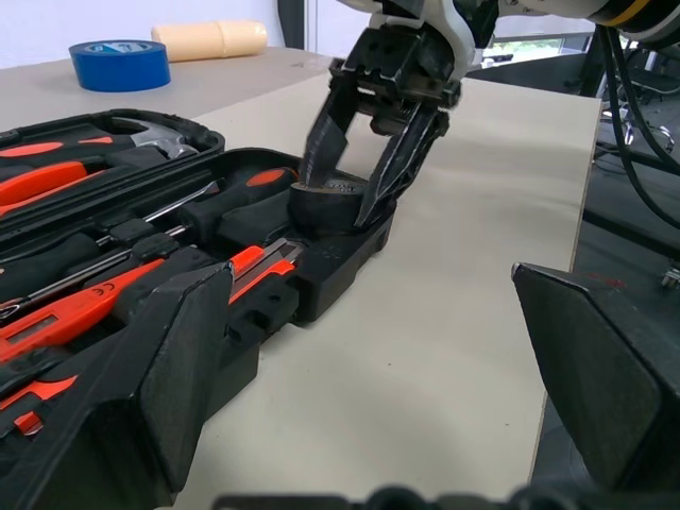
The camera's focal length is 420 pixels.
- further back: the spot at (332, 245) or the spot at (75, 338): spot at (332, 245)
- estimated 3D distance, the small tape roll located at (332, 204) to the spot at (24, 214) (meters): 0.155
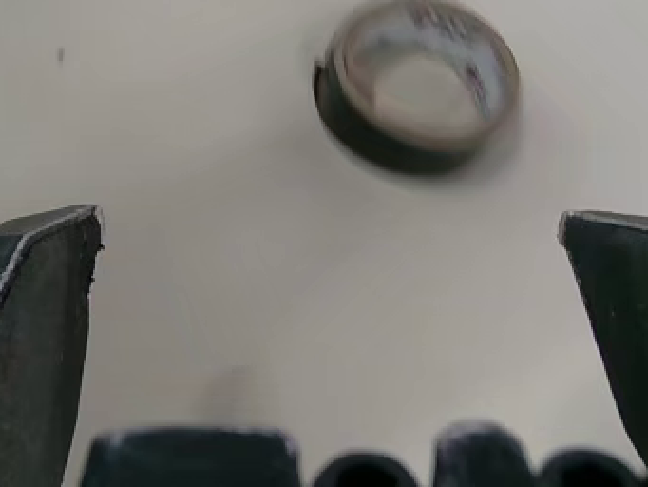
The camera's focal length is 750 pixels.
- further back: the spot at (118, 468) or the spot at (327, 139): spot at (327, 139)
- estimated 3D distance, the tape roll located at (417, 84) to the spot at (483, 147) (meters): 0.027
